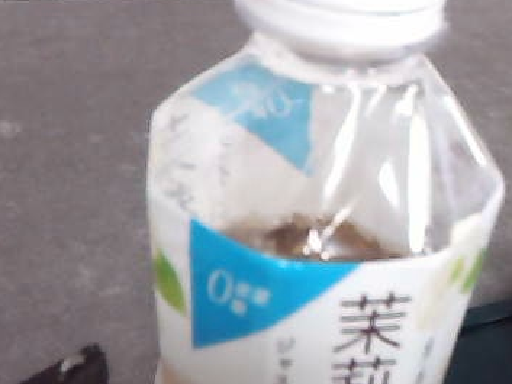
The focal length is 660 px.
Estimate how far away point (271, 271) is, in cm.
9.4
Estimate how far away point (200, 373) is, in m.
0.112
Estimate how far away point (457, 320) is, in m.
0.122
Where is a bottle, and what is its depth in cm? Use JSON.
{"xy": [328, 186], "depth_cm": 9.8}
